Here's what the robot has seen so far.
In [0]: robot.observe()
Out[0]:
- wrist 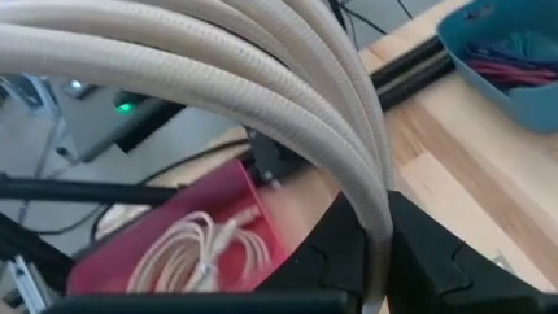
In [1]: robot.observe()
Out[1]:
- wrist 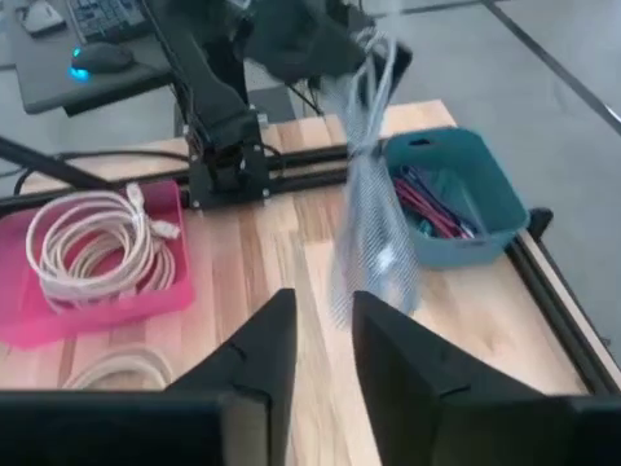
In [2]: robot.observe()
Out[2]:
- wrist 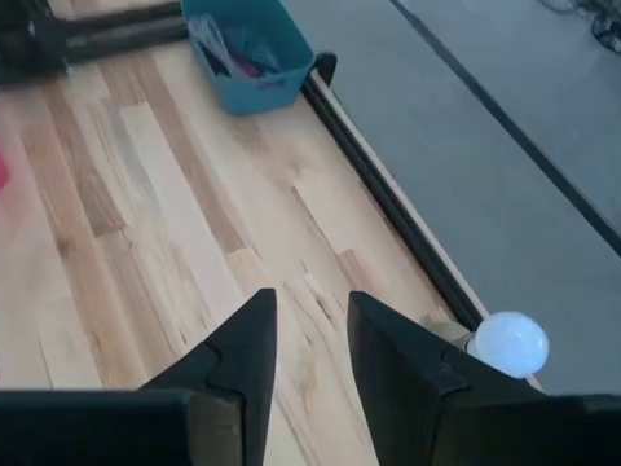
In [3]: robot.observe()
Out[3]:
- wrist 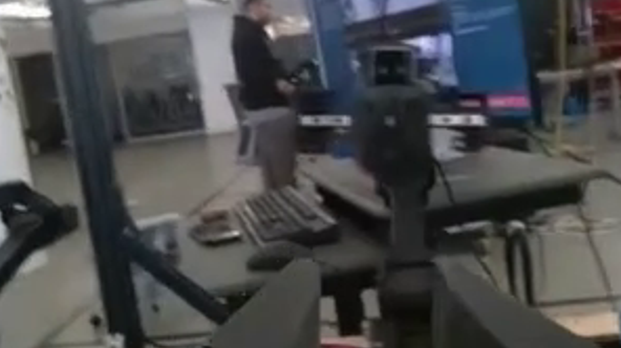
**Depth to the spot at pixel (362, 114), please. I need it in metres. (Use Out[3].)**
0.628 m

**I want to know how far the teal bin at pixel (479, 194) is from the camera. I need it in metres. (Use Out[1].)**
0.635 m

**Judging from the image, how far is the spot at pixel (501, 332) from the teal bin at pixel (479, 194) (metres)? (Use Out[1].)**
0.207 m

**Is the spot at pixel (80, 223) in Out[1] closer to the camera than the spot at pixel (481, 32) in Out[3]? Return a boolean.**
True

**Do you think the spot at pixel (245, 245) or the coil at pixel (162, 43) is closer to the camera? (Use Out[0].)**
The coil at pixel (162, 43)

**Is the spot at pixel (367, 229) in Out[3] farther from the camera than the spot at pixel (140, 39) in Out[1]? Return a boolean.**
True

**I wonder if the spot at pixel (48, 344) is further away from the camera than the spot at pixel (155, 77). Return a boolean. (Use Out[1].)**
False

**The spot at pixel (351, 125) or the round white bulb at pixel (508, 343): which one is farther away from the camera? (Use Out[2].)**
The spot at pixel (351, 125)

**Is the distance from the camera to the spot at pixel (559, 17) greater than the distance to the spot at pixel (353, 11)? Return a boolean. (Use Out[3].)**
True

